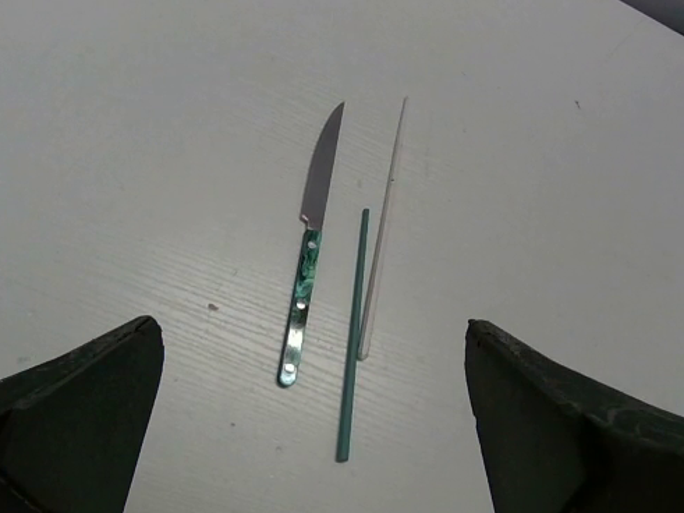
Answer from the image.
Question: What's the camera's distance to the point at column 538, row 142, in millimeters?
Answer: 509 millimeters.

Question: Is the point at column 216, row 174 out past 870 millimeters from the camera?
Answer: Nope.

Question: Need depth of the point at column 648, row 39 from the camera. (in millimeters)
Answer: 606 millimeters.

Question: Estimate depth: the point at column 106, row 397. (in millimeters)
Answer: 112 millimeters.

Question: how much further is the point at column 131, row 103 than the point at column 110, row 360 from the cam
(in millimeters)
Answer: 287 millimeters.

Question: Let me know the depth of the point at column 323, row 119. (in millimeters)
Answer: 446 millimeters.

